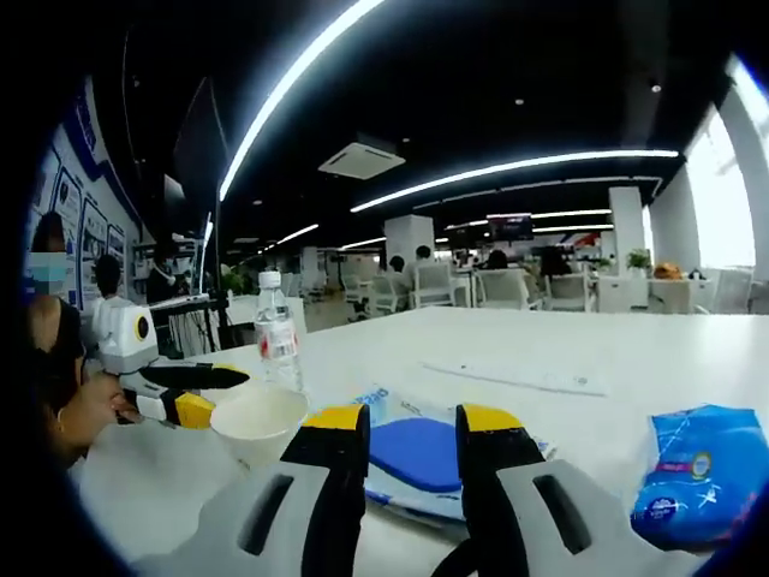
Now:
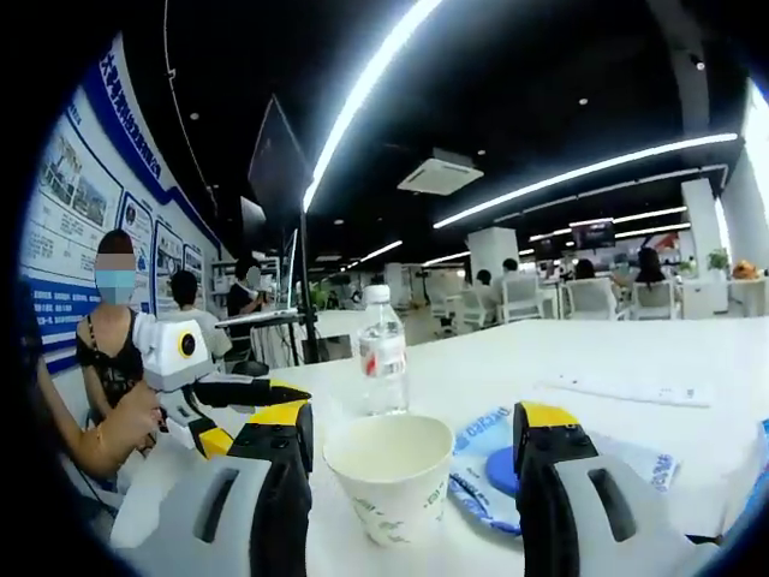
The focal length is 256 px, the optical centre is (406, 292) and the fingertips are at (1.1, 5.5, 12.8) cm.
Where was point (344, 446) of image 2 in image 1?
[228, 416]
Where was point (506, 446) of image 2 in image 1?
[381, 424]
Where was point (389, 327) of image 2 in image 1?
[279, 311]
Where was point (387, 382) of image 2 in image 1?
[279, 364]
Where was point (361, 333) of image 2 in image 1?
[255, 317]
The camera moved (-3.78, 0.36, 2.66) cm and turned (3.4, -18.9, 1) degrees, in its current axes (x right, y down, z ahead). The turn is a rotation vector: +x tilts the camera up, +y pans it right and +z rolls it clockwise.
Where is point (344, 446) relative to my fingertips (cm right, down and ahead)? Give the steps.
In image 1: (228, 416)
Lens distortion: too large to triangulate
Depth ≈ 14.0 cm
Right of the camera ≈ -4.0 cm
Down from the camera ≈ 9.9 cm
From the fingertips = (right, down, depth) - fingertips = (-4.0, 9.9, 14.0) - (1.1, 5.5, 12.8) = (-5.1, 4.4, 1.2) cm
Is that point where the fingertips would close? no
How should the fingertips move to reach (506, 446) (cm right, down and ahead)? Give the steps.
In image 1: (381, 424)
Lens distortion: too large to triangulate
Depth ≈ 19.3 cm
Right of the camera ≈ 9.2 cm
Down from the camera ≈ 14.2 cm
From the fingertips = (right, down, depth) - fingertips = (9.2, 14.2, 19.3) - (1.1, 5.5, 12.8) = (8.1, 8.7, 6.5) cm
Is that point where the fingertips would close? no
